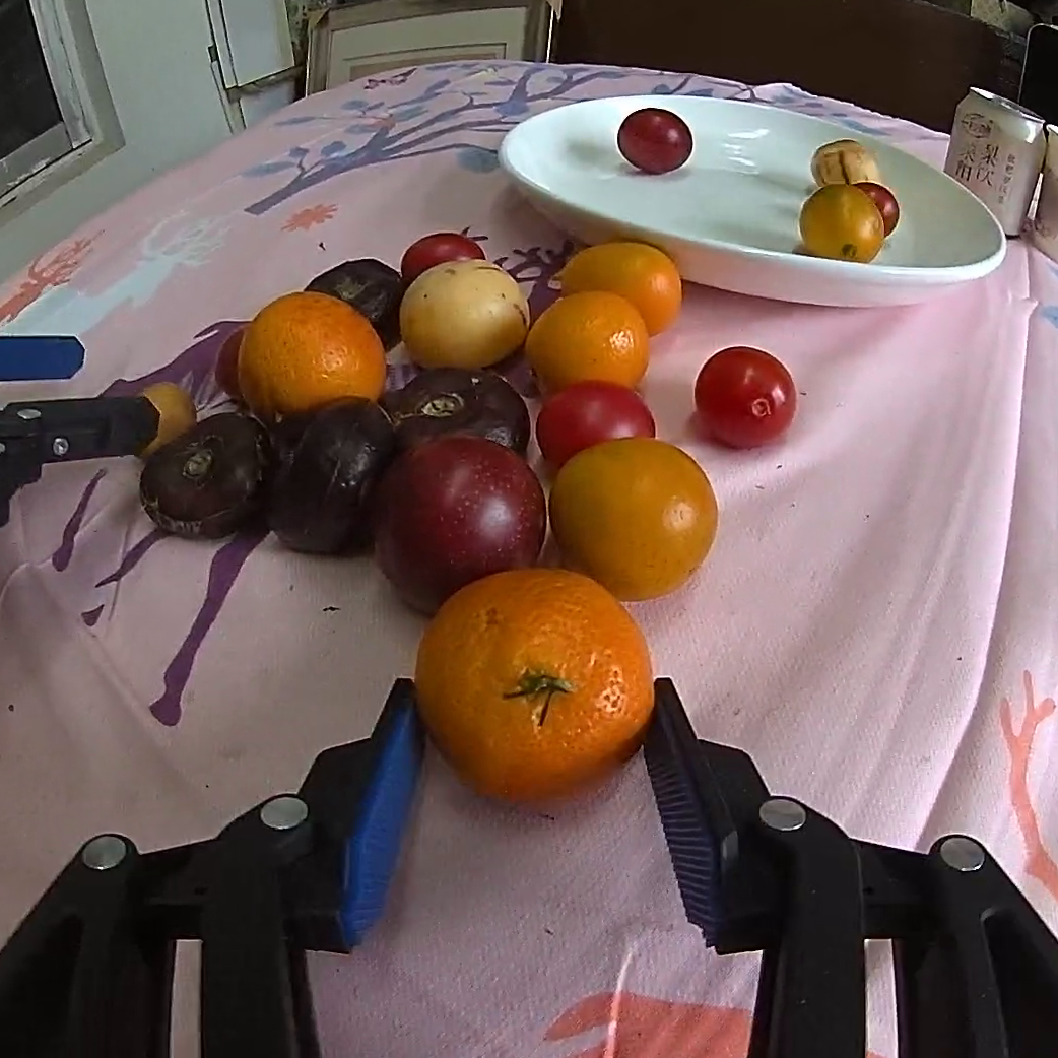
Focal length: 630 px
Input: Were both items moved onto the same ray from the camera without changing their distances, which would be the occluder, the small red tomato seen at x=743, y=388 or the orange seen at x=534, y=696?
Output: The orange.
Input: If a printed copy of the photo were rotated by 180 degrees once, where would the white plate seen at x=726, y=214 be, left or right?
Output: Left.
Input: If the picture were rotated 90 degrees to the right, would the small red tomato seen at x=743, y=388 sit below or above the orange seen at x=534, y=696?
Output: Below.
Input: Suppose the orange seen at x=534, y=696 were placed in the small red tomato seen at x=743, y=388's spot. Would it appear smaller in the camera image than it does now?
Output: Yes.
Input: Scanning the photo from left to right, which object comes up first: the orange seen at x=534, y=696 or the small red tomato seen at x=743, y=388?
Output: The orange.
